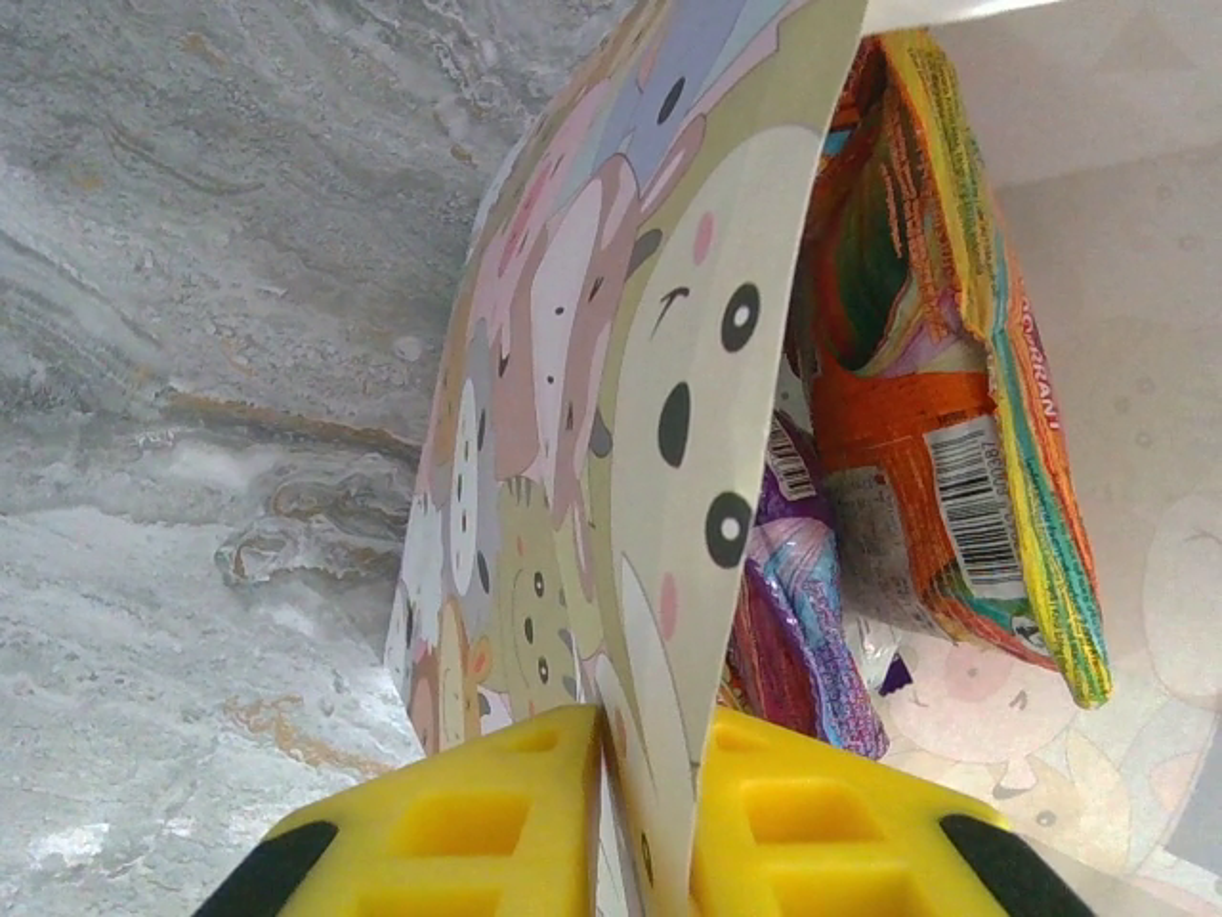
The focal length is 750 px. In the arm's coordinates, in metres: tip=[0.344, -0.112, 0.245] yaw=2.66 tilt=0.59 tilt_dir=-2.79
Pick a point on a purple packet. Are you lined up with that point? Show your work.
Purple packet: pixel (793, 593)
Spot straight below the gripper: (541, 662)
Error right in the image ≈ 0.062 m
Error up in the image ≈ 0.004 m
Image right, in the arm's axes = (cos(yaw), sin(yaw)) = (cos(2.66), sin(2.66)) = (-0.886, 0.463)
Image up, in the arm's axes = (-sin(yaw), cos(yaw)) = (-0.463, -0.886)
Move = error right · image right + error up · image up = 0.062 · (-0.886, 0.463) + 0.004 · (-0.463, -0.886) = (-0.057, 0.025) m
Target = tip + move = (0.344, -0.112) + (-0.057, 0.025) = (0.287, -0.087) m
Distance to move = √((-0.057)² + 0.025²) = 0.062 m
Lined up (within 0.02 m)? 0.062 ≥ 0.02, so no
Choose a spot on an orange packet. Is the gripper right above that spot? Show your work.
Orange packet: pixel (917, 440)
Spot straight below the gripper: (541, 662)
Error right in the image ≈ 0.087 m
Error up in the image ≈ 0.037 m
Image right, in the arm's axes = (cos(yaw), sin(yaw)) = (cos(2.66), sin(2.66)) = (-0.886, 0.463)
Image up, in the arm's axes = (-sin(yaw), cos(yaw)) = (-0.463, -0.886)
Move = error right · image right + error up · image up = 0.087 · (-0.886, 0.463) + 0.037 · (-0.463, -0.886) = (-0.094, 0.007) m
Target = tip + move = (0.344, -0.112) + (-0.094, 0.007) = (0.250, -0.105) m
Distance to move = √((-0.094)² + 0.007²) = 0.094 m
Lined up (within 0.02 m)? 0.094 ≥ 0.02, so no
